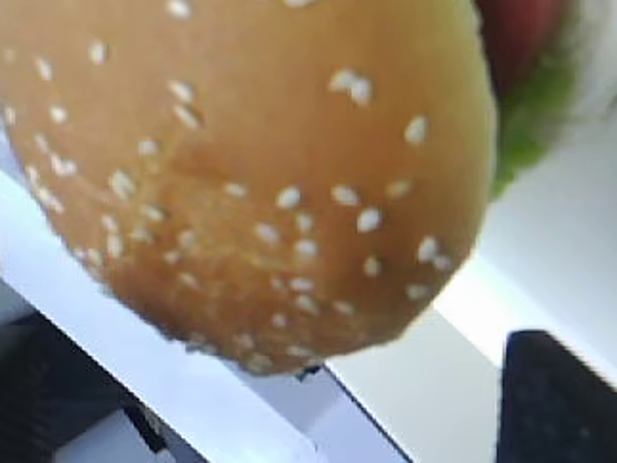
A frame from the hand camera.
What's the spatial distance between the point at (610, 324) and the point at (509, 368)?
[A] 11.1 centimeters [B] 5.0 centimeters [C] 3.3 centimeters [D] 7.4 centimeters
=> B
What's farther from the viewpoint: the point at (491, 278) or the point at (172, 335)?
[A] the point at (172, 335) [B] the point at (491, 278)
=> B
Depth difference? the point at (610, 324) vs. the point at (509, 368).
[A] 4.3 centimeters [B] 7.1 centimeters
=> A
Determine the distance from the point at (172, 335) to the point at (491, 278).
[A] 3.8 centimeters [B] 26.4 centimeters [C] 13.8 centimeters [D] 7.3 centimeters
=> D
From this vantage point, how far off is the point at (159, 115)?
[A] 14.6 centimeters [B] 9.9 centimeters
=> B
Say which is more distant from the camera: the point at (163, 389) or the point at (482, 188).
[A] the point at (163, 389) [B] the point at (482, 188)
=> A
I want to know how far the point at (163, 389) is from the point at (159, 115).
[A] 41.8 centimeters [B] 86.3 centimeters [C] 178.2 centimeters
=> A
